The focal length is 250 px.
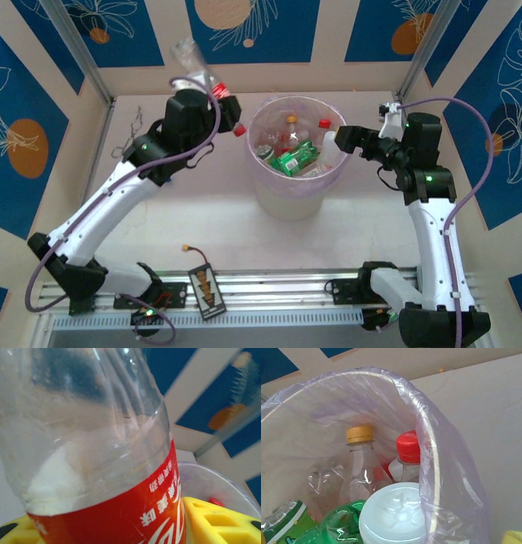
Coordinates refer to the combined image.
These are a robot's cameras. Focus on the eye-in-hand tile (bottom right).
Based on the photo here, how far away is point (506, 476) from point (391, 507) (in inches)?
12.45

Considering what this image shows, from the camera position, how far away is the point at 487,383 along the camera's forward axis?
52.9 cm

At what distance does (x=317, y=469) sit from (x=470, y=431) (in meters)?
0.31

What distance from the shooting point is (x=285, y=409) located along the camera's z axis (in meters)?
0.27

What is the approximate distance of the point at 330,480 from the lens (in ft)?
0.97

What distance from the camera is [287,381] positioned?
2.674ft

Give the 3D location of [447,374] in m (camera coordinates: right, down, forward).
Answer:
(0.134, -0.172, 0.604)

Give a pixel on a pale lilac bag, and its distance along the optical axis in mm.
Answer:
(456, 511), 118 mm

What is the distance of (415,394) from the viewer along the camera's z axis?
0.537 feet

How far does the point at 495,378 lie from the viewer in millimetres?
525

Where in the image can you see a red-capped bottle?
(408,447)

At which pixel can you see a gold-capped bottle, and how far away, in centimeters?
(359, 434), 27.8 centimeters

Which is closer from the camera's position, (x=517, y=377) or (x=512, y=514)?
(x=512, y=514)

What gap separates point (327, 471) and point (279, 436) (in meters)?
0.07

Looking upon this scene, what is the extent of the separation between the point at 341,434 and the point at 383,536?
0.622ft

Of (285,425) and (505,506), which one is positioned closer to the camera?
(285,425)

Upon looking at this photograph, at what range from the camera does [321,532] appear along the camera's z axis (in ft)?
0.67

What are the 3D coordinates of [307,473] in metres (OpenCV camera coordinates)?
(-0.109, 0.036, 0.314)

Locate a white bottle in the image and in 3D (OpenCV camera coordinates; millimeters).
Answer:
[393, 517], at (1, 43, 146)

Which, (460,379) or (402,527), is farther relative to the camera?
(460,379)

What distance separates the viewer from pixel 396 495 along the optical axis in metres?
0.16
